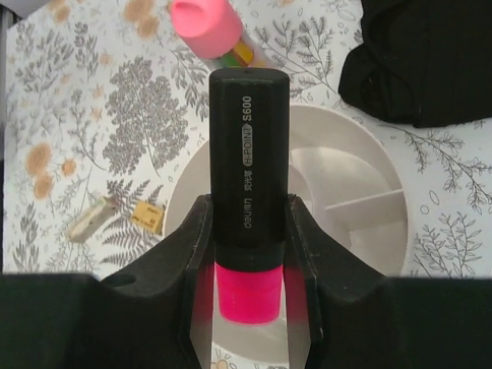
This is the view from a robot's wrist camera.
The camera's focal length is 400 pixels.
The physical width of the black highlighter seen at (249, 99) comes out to 2.5 centimetres.
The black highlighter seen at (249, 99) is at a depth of 12.0 centimetres.
